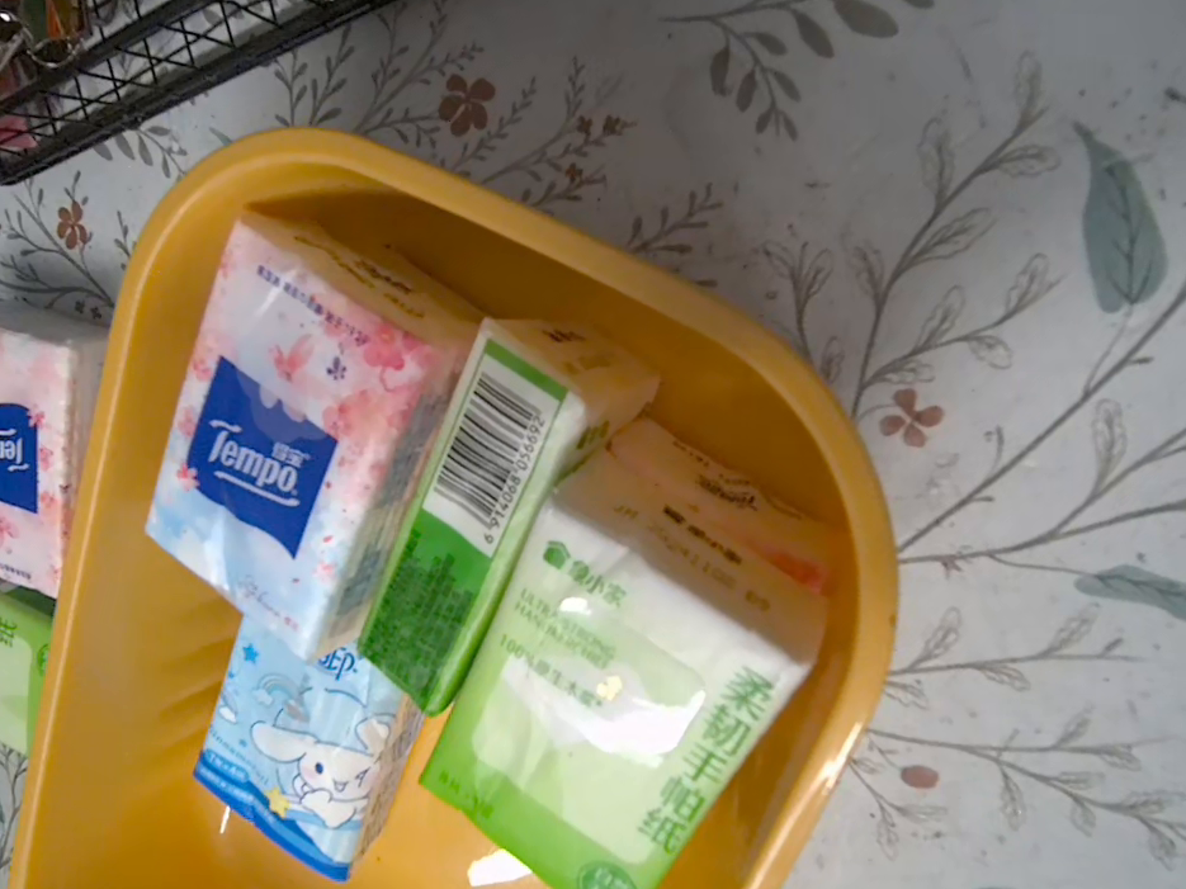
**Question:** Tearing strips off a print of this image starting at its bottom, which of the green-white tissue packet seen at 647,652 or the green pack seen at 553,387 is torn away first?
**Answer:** the green-white tissue packet

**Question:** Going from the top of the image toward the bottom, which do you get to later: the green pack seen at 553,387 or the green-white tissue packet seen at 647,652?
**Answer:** the green-white tissue packet

